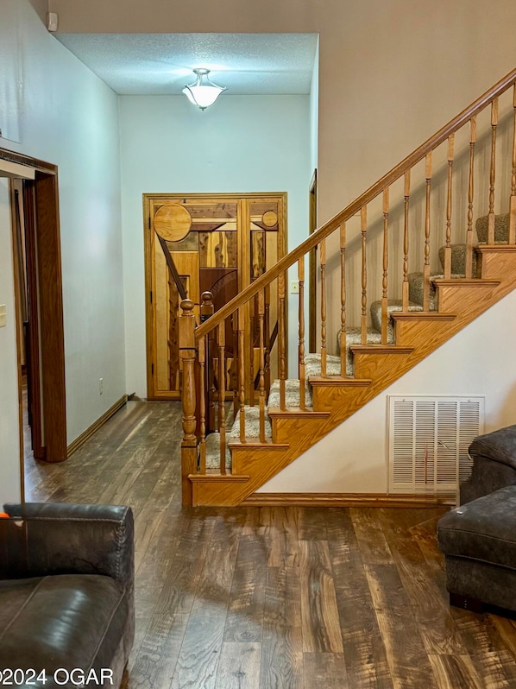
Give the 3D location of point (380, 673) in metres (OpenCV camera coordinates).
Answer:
(0.41, 1.10, 2.41)

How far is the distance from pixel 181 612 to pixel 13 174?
6.53 ft

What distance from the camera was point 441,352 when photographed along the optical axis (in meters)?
3.95

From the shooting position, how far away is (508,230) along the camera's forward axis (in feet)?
12.9

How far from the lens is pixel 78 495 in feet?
14.0

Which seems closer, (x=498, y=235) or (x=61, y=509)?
(x=61, y=509)

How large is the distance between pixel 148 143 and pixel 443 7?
309cm

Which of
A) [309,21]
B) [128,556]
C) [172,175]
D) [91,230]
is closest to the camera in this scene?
[128,556]

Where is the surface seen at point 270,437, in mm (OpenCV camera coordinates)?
(72, 533, 4130)

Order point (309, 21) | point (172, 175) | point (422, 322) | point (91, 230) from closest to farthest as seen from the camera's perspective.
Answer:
point (422, 322), point (309, 21), point (91, 230), point (172, 175)

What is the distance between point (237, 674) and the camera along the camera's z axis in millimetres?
2425

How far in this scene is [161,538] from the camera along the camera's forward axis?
358cm

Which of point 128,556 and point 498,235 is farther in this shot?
point 498,235

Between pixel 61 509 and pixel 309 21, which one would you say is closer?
pixel 61 509

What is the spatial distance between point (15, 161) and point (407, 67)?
8.43 feet

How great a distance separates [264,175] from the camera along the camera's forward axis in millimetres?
6745

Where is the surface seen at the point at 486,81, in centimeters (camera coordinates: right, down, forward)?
(149, -171, 467)

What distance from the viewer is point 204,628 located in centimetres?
273

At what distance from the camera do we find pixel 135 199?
6.86 metres

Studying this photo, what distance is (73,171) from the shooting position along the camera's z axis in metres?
5.26

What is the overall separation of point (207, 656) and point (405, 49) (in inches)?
154

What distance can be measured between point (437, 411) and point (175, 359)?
3556mm

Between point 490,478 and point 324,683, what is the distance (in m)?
1.35
